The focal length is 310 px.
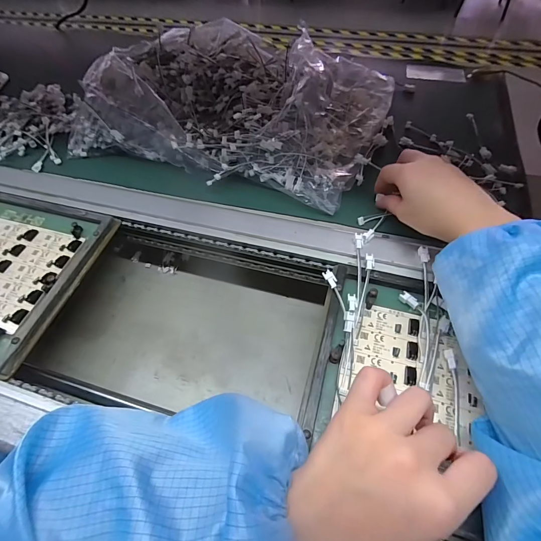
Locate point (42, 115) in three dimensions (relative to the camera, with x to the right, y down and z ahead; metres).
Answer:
(-0.367, -0.250, 0.502)

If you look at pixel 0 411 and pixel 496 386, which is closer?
pixel 496 386

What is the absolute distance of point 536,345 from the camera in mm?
191

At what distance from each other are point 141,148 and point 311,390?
0.396 meters

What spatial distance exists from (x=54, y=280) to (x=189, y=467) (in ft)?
0.857

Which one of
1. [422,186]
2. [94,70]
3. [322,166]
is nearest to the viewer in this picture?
[422,186]

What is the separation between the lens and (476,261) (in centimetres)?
22.4

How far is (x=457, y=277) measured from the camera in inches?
9.42

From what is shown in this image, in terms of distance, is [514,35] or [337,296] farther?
[514,35]

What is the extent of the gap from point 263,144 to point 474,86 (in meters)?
0.390

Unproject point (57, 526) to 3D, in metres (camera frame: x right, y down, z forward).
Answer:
(-0.130, 0.156, 0.189)

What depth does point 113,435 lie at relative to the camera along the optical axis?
223 mm

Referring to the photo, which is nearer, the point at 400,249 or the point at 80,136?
the point at 400,249

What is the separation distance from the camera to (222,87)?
0.468 meters

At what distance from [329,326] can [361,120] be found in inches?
12.60

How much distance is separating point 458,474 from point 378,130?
1.391 ft

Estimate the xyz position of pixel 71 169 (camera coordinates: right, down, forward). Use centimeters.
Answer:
(-29.6, -15.0, 46.3)

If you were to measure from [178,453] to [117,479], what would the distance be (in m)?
0.040

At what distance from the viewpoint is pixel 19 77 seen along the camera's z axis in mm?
620

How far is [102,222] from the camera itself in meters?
0.387

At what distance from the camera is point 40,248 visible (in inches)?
15.14

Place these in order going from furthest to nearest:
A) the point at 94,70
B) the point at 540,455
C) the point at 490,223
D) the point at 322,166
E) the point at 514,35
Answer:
the point at 514,35, the point at 94,70, the point at 322,166, the point at 490,223, the point at 540,455

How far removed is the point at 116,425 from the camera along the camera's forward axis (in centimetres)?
23.2
